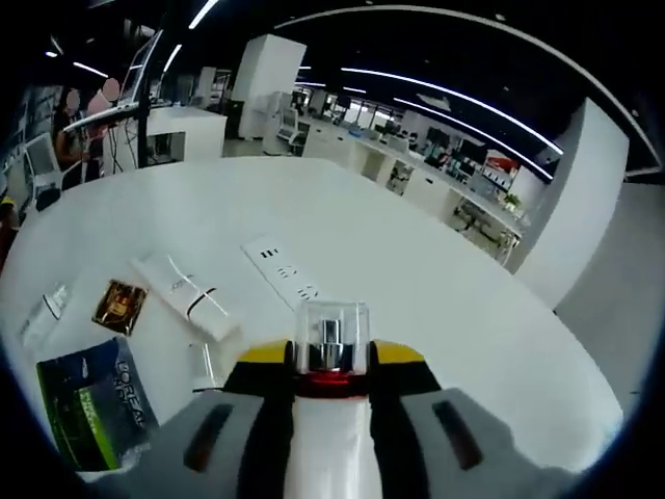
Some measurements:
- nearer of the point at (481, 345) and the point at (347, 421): point at (347, 421)
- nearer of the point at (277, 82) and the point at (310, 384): point at (310, 384)
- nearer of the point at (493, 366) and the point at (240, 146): point at (493, 366)
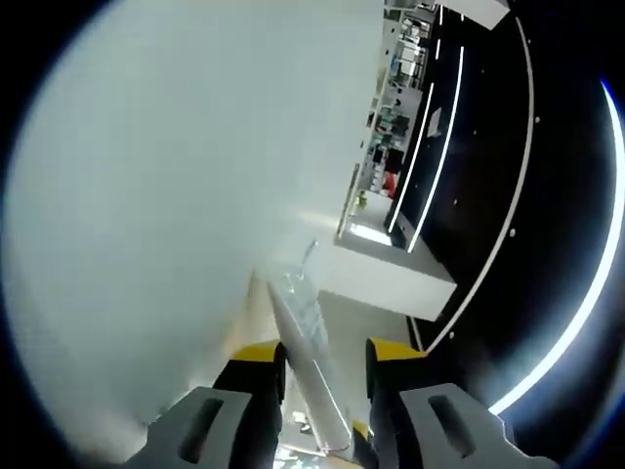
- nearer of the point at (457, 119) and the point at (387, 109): point at (457, 119)
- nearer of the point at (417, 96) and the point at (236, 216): point at (236, 216)
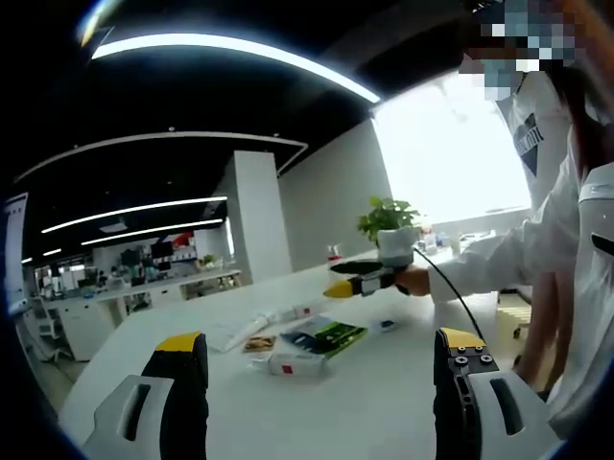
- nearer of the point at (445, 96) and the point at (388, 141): point at (445, 96)
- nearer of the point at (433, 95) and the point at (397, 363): point at (397, 363)
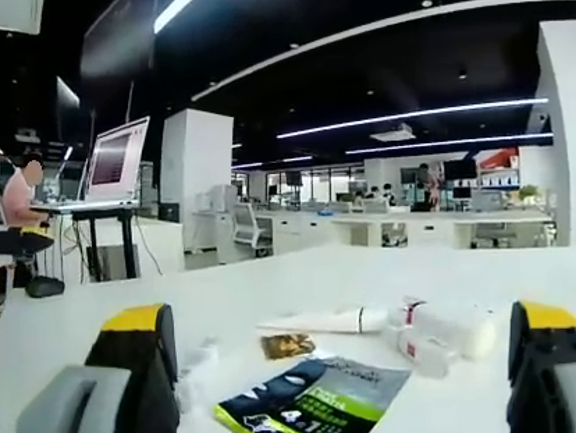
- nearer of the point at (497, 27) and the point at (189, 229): point at (497, 27)
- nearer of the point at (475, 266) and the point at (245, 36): point at (475, 266)
